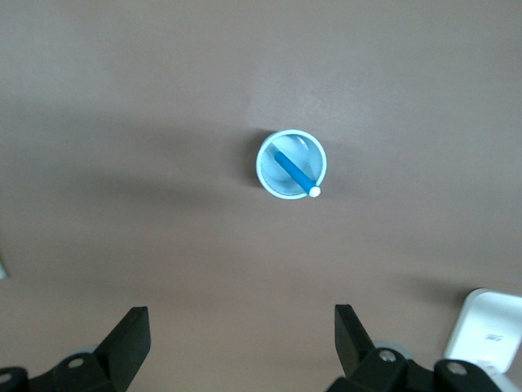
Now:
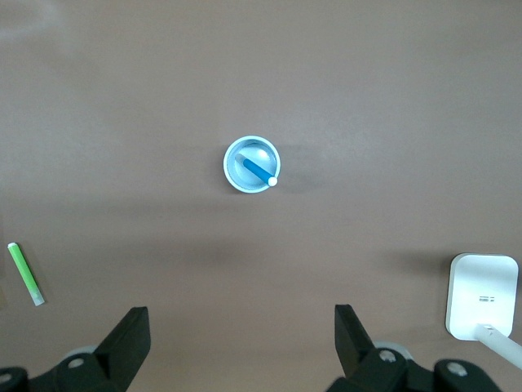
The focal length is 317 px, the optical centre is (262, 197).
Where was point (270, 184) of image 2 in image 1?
[310, 195]
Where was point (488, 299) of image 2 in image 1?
[496, 338]
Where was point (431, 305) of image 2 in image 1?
[436, 334]
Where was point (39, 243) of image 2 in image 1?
[3, 205]
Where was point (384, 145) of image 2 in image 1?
[433, 161]
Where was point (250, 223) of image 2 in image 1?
[266, 222]
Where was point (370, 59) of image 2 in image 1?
[444, 56]
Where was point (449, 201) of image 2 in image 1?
[483, 233]
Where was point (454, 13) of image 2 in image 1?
out of view
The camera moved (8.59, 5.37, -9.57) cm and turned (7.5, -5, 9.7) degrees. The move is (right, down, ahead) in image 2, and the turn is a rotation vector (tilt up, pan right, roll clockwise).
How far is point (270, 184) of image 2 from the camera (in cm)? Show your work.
In image 1: (310, 195)
Lens distortion: small
Without the rotation = (310, 195) rotated by (-7.5, 5, -9.7) degrees = (342, 226)
Parallax in x = 342 − 270 = 72 px
Pixels from centre = 342 − 262 = 80 px
Depth = (focal length × move right − pixels from centre × move ahead) ÷ parallax = (317 × 8.59 − 80 × (-9.57)) ÷ 72 = (2723.03 − (-765.6)) ÷ 72 = 3488.63 ÷ 72 = 48.5 cm
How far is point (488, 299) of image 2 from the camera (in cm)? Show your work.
In image 1: (496, 338)
Lens distortion: small
Without the rotation = (496, 338) rotated by (-7.5, 5, -9.7) degrees = (588, 353)
Parallax in x = 588 − 488 = 100 px
Pixels from centre = 588 − 262 = 326 px
Depth = (focal length × move right − pixels from centre × move ahead) ÷ parallax = (317 × 8.59 − 326 × (-9.57)) ÷ 100 = (2723.03 − (-3119.82)) ÷ 100 = 5842.85 ÷ 100 = 58.4 cm
